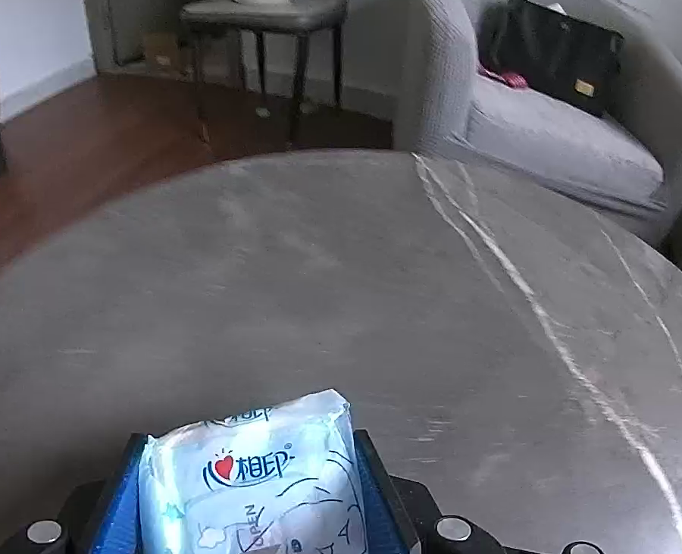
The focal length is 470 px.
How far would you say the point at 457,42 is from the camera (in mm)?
708

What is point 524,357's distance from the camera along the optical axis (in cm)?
18.2

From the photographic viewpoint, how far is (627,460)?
0.150 metres

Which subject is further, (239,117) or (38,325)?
(239,117)

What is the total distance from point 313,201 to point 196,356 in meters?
0.113

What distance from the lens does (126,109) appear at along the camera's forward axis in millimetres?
1586

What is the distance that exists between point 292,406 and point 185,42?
7.852ft

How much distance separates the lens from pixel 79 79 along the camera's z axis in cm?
187.4

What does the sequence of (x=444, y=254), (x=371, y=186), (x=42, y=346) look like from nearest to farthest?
(x=42, y=346)
(x=444, y=254)
(x=371, y=186)

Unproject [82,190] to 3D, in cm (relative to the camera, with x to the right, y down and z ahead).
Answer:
(-70.9, -25.8, 114.6)

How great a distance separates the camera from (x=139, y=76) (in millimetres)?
1888

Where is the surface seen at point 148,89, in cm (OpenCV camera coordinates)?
(-77.6, -81.9, 175.4)

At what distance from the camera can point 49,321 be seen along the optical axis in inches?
6.48

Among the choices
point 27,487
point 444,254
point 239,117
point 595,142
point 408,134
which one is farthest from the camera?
point 239,117

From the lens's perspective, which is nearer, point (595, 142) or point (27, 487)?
point (27, 487)

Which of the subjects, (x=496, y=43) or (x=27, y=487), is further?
(x=496, y=43)

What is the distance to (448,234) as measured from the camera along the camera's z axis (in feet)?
0.777

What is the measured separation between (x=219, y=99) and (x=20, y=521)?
1.769m

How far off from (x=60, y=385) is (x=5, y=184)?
1423mm

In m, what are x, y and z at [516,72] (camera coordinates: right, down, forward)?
(0.451, -0.503, 1.020)

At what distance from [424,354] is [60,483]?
13.8 centimetres

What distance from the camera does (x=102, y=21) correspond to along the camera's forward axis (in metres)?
1.796

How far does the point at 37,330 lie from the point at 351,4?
1.527 meters
